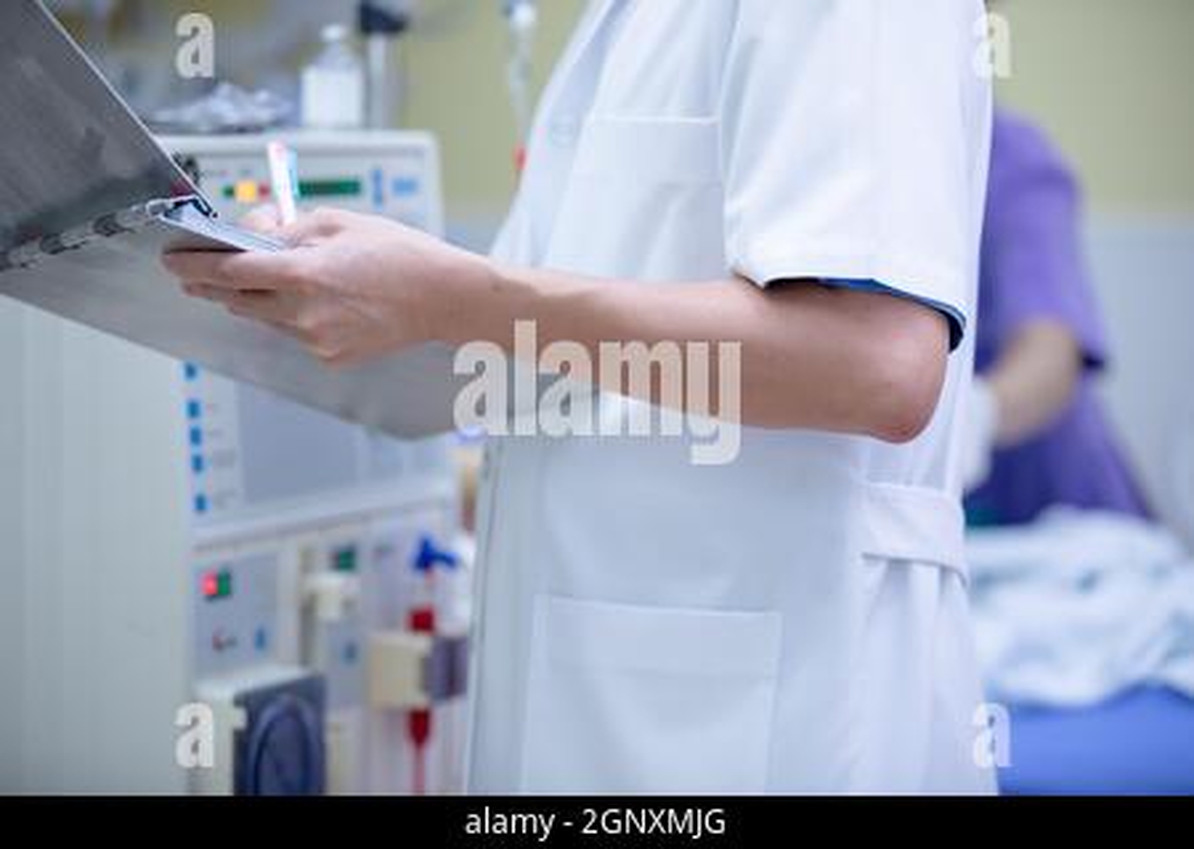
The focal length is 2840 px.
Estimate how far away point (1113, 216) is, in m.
4.18
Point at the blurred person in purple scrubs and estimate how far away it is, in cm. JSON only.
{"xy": [1041, 348], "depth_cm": 361.0}
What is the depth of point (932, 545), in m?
1.97
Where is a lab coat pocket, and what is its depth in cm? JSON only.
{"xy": [648, 699], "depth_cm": 194.6}
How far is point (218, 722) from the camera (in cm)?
219.5
